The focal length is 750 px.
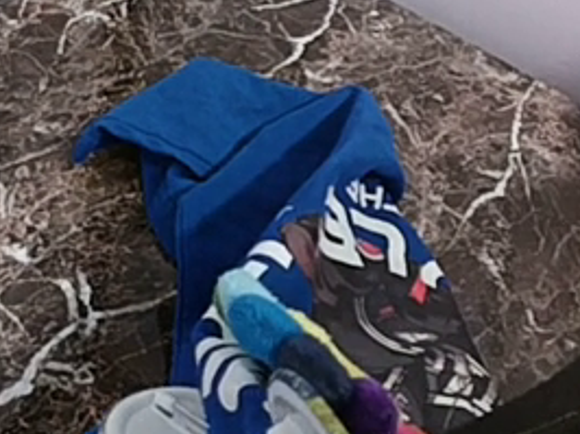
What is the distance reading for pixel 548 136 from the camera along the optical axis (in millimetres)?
508

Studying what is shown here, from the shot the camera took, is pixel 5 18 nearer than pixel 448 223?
No

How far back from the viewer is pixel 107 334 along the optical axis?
31.0 centimetres

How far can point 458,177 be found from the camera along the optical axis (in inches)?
17.63

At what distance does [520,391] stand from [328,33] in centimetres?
29.8

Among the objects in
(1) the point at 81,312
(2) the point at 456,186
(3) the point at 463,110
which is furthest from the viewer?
(3) the point at 463,110

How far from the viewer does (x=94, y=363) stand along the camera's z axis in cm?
29.8

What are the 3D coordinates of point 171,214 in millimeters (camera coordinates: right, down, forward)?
(-55, -1, 342)

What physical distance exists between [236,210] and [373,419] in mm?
190

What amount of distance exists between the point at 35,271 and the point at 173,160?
85 millimetres

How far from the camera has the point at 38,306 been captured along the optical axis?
0.31m

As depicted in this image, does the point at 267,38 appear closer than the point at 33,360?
No

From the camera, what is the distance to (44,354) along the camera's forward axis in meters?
0.29

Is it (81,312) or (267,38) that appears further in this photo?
(267,38)

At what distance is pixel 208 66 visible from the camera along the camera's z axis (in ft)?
1.35

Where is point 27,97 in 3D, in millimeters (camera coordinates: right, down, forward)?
(-148, -67, 401)

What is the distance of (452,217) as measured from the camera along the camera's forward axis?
0.42 meters

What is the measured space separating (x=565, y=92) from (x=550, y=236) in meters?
0.24

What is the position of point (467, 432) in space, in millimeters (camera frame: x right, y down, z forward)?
(28, 34, 113)

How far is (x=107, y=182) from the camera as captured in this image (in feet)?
1.22

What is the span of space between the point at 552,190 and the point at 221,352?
353 mm

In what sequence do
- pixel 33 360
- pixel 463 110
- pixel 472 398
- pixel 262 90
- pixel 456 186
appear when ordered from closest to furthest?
1. pixel 472 398
2. pixel 33 360
3. pixel 262 90
4. pixel 456 186
5. pixel 463 110

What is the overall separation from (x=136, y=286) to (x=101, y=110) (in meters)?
0.12
